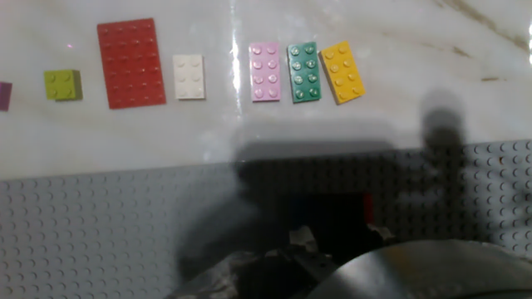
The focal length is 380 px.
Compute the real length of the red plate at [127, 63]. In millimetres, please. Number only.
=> 48
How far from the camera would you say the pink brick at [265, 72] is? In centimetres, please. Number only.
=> 21.4
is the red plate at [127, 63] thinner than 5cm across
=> Yes.
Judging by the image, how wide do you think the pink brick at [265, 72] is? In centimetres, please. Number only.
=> 1.6
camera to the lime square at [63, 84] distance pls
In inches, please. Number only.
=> 8.2
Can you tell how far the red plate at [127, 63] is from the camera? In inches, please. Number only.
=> 8.5
